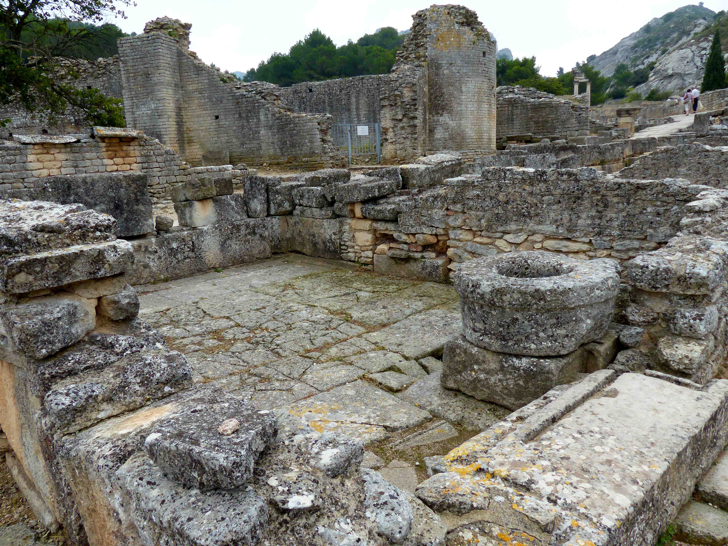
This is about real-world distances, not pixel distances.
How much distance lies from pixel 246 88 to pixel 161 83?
2.99 m

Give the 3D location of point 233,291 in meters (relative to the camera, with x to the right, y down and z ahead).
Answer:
(-1.50, 0.21, 5.89)

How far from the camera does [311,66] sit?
43812 millimetres

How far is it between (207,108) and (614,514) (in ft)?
63.7

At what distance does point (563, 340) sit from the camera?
9.34 feet

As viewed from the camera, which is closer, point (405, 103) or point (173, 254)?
point (173, 254)

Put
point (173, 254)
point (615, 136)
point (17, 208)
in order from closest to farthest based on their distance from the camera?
point (17, 208)
point (173, 254)
point (615, 136)

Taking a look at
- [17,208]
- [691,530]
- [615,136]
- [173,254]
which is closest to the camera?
[691,530]

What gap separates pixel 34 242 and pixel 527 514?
6.81 ft

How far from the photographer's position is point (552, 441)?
1.97 meters

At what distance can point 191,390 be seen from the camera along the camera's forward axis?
2.02 m

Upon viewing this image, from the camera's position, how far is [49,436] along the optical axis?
1796 mm

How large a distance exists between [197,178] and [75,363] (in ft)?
20.1

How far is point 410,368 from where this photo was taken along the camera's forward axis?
3.75 metres

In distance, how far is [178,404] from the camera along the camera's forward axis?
186 centimetres

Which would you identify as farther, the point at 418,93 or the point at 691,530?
the point at 418,93

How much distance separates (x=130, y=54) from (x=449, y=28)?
37.3 feet

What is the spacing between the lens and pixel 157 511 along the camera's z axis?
130 cm

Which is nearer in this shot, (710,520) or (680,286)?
(710,520)

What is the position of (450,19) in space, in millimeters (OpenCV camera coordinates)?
(3155, -9232, 18625)

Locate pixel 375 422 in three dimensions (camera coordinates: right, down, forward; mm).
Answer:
(65, 870, 2969)

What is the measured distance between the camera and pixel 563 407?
7.40 ft

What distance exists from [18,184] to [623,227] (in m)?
9.60
